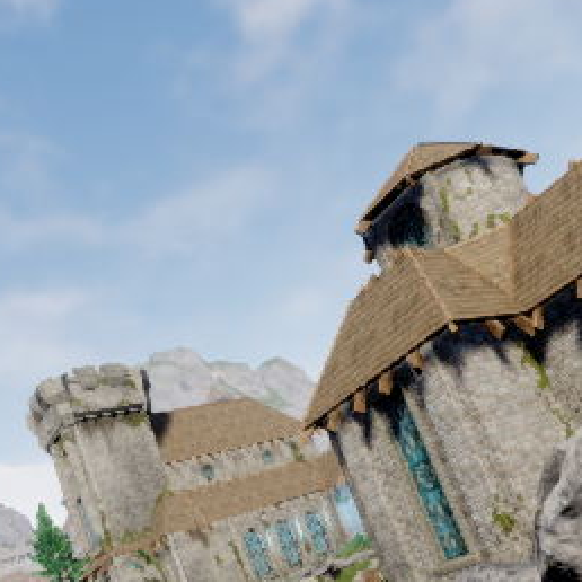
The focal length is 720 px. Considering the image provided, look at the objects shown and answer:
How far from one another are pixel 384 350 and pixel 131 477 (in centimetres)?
4172

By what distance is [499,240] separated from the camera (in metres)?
21.2

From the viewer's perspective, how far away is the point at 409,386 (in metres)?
18.7

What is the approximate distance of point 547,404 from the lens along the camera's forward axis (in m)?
18.0

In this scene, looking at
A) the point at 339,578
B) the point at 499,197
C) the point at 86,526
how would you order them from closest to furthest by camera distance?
the point at 499,197 → the point at 339,578 → the point at 86,526

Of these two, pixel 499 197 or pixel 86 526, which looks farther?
pixel 86 526

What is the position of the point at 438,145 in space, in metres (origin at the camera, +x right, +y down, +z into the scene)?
(5.05, -4.65, 24.94)

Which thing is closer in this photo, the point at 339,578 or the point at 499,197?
the point at 499,197

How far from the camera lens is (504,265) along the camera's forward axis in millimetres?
20479

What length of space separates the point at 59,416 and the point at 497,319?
4480cm

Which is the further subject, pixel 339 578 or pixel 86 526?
pixel 86 526

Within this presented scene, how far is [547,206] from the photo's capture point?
788 inches

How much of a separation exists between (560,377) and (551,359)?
21.4 inches

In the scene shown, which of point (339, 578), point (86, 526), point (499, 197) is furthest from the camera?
point (86, 526)

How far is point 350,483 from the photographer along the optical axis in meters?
20.8

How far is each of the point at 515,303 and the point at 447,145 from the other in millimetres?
7287

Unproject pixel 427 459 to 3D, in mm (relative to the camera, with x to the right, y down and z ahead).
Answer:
(3671, 4510, 18516)

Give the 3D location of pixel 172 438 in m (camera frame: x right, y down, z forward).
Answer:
(-9.69, 12.65, 60.59)

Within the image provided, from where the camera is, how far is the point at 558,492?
1225cm

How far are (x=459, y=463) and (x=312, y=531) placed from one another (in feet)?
143

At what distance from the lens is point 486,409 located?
16.8m

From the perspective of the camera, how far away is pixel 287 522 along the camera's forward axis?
56.9m

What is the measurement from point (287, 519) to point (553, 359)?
42.6 m
